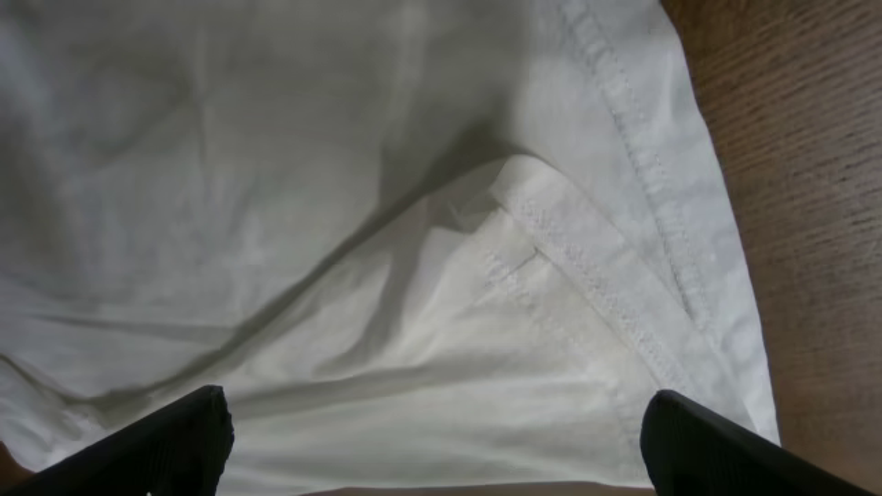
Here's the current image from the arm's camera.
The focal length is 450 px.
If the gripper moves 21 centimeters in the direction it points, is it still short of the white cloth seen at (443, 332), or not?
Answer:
No.
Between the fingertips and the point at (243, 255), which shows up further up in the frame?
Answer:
The point at (243, 255).
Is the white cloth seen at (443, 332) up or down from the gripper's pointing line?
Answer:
Down.
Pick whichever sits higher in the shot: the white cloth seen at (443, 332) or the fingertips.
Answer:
The white cloth seen at (443, 332).
